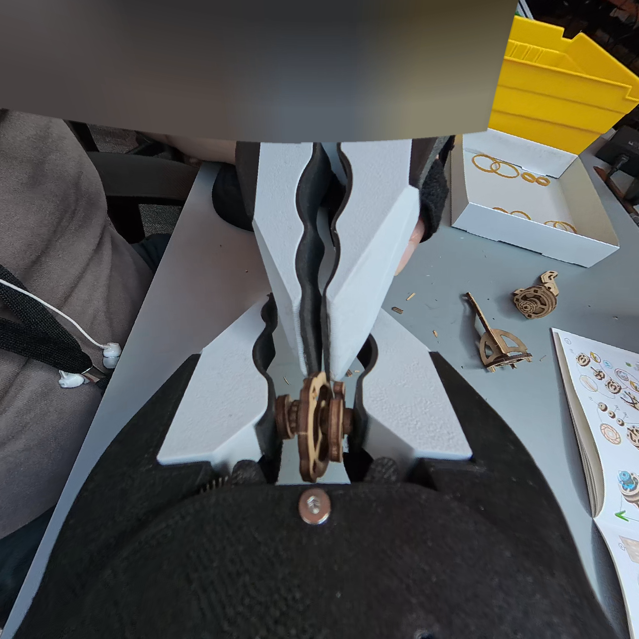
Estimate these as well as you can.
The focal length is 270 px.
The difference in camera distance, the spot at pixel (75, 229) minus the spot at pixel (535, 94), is -5 inches.
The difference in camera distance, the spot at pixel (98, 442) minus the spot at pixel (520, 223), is -5 inches.
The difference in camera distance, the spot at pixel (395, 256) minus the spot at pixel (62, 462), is -5 inches.
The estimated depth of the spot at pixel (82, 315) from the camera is 8 inches.
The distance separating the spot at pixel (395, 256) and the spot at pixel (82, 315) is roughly 10 inches.
